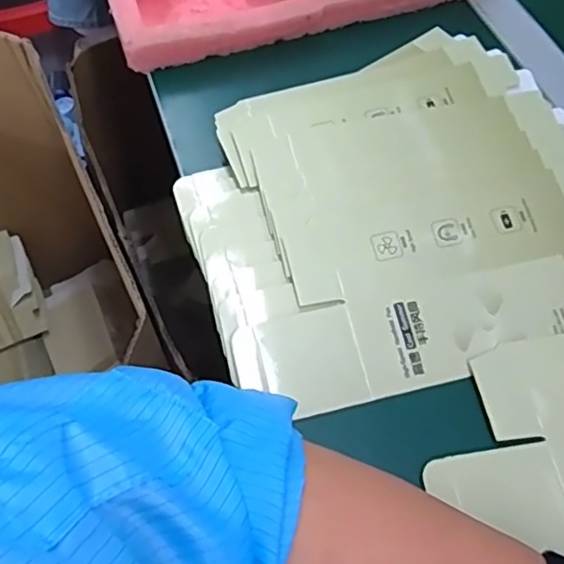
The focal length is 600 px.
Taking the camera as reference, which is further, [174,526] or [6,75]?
[6,75]

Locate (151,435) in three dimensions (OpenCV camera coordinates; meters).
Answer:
(-0.058, 0.068, 0.275)

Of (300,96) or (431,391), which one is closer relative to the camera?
(431,391)

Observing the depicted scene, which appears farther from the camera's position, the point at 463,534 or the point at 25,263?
the point at 25,263

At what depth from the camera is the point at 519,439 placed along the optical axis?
35.6cm

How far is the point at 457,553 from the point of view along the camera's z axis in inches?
10.55

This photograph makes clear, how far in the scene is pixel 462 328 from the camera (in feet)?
1.26

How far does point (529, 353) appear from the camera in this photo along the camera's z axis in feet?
1.25

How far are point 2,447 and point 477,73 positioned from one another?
406 mm

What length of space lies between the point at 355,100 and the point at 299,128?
5.1cm

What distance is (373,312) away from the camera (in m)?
0.38

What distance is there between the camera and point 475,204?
0.41 m

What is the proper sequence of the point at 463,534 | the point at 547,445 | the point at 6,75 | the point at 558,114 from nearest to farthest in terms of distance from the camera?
the point at 463,534
the point at 547,445
the point at 558,114
the point at 6,75

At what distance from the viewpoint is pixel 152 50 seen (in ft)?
1.55

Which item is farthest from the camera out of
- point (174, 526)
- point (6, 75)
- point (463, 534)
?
point (6, 75)

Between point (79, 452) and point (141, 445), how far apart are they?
0.157 feet

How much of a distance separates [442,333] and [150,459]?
200mm

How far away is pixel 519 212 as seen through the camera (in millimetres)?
407

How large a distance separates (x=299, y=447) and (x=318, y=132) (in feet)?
0.75

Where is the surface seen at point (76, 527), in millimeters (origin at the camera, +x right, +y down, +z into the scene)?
(-64, 75, 192)

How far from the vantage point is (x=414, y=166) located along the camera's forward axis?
0.42 m

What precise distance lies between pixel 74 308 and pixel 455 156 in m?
0.81

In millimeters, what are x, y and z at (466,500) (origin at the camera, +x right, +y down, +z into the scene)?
(99, 116, 341)
